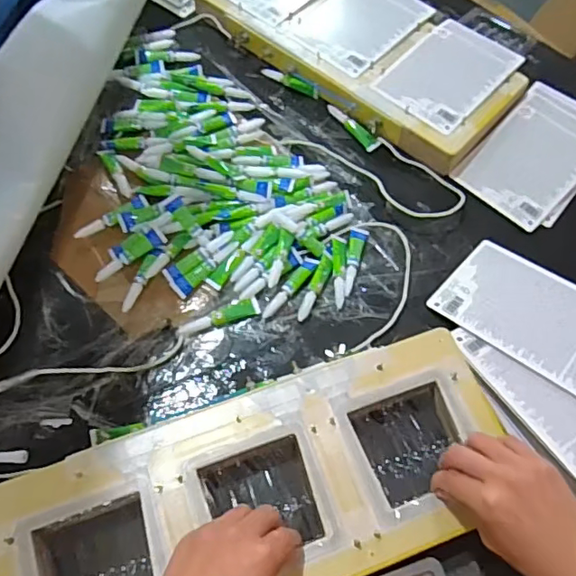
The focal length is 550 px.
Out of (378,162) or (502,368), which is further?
(378,162)

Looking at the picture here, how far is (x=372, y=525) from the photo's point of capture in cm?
43.4

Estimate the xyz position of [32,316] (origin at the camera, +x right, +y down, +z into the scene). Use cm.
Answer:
(-25.7, 2.9, 56.1)

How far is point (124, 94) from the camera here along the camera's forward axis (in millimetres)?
706

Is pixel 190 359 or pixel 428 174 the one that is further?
pixel 428 174

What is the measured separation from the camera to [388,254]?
592mm

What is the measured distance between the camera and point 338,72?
671 millimetres

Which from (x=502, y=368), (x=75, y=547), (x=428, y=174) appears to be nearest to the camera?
(x=75, y=547)

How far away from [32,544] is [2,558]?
0.022m

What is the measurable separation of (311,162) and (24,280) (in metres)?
0.341

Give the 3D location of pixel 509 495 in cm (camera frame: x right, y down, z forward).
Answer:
(15.4, 14.4, 37.4)

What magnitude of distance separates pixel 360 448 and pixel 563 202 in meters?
0.374

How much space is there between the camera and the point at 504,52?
0.683 meters

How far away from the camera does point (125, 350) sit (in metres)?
0.543

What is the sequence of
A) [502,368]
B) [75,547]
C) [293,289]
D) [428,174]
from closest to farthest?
1. [75,547]
2. [502,368]
3. [293,289]
4. [428,174]

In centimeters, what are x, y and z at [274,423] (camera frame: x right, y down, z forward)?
(-1.1, 11.7, 47.1)

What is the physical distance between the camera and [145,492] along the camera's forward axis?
0.444 meters

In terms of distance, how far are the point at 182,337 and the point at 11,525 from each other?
21.2 centimetres

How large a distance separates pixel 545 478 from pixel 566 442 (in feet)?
0.296

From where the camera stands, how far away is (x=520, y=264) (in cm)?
57.7

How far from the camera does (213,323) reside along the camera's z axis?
0.552 metres

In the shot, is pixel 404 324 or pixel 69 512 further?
pixel 404 324

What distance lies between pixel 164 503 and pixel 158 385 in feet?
0.397
